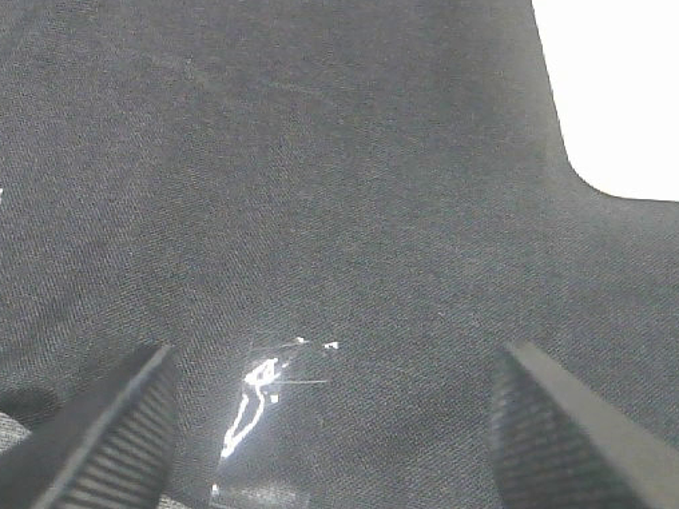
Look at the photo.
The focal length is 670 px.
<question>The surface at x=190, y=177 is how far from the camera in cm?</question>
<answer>40.5 cm</answer>
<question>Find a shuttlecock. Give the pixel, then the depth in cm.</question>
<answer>not in this picture</answer>
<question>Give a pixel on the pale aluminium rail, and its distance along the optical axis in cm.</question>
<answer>pale aluminium rail not found</answer>
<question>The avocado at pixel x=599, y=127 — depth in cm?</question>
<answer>not in this picture</answer>
